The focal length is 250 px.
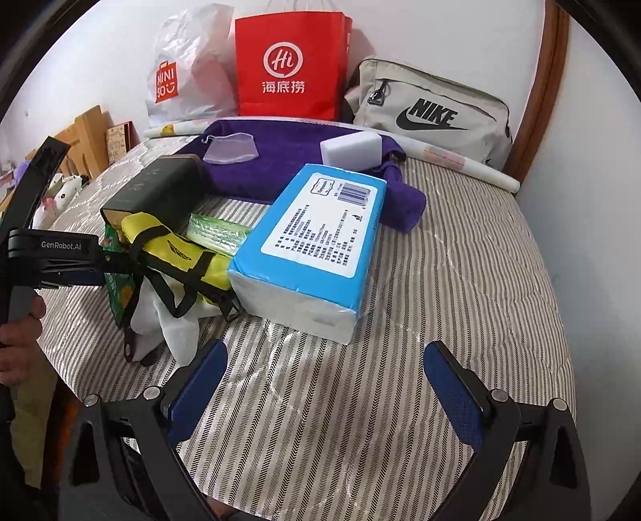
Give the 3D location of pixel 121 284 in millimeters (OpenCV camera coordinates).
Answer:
(-189, 11, 171)

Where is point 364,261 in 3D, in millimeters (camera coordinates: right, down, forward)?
(26, -7, 163)

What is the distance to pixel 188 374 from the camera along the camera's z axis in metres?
0.076

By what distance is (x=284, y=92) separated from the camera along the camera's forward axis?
419 mm

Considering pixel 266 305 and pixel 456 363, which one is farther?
pixel 266 305

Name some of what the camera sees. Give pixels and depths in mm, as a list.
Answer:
- white sock (176,325): 152 mm
- grey Nike bag (432,116): 369 mm
- red paper bag (288,64): 366 mm
- yellow bag (172,248): 162 mm
- purple towel (288,144): 396 mm
- tissue pack (316,241): 170 mm

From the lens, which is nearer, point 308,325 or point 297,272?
point 297,272

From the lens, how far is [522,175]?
0.478 metres

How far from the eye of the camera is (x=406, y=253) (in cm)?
25.3

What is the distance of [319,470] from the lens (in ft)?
0.422

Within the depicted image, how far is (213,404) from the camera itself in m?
0.150

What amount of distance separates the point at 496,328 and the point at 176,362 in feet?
0.983

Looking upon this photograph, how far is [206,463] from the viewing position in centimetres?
12.0

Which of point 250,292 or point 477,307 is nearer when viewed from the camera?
point 250,292

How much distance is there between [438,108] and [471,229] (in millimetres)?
260

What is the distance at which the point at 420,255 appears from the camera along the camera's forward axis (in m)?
0.254

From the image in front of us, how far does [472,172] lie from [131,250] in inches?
20.71

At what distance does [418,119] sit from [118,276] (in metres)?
0.518
